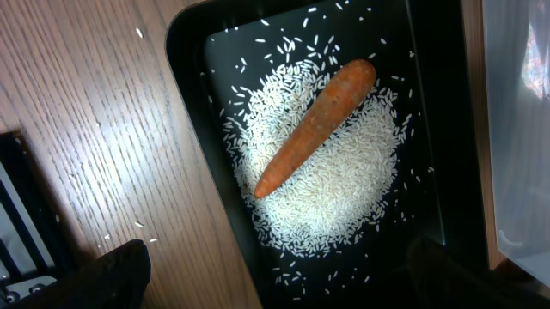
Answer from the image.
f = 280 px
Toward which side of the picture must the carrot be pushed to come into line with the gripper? left
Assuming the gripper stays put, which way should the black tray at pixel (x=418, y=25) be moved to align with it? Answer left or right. left
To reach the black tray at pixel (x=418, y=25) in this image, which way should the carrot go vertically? up
